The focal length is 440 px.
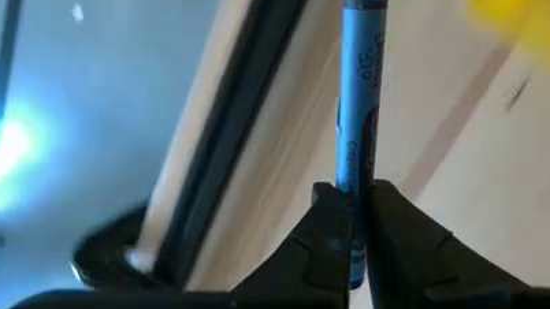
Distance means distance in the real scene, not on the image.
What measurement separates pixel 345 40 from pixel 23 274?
2.233 meters

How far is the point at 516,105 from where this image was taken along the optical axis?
185 millimetres

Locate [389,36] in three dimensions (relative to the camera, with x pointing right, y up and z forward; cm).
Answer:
(5.4, 5.6, 20.3)

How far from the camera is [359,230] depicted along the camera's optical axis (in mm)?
90

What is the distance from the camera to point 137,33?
4.372 ft

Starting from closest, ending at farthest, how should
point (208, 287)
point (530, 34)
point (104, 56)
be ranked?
point (530, 34) < point (208, 287) < point (104, 56)

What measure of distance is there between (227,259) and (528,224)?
0.573 ft

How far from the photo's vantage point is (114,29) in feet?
4.481

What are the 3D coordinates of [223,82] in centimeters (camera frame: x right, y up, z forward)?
(-2.7, 3.8, 23.6)

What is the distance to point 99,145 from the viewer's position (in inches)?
61.05

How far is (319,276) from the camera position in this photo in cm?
6.2

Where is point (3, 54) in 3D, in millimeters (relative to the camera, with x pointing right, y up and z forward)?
(-954, 357, 1627)

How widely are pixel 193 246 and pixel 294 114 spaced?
0.361 ft

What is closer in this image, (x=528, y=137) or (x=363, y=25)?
(x=363, y=25)

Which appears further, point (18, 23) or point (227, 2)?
point (18, 23)

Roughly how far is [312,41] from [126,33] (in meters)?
1.258

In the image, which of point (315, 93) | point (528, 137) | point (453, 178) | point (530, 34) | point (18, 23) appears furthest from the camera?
point (18, 23)

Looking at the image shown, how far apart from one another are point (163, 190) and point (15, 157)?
177.1 cm

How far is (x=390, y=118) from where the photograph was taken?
0.214m

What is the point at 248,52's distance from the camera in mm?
225

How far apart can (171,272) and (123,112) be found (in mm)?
1252

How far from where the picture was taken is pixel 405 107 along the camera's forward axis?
20.9 centimetres

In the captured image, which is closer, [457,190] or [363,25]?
[363,25]
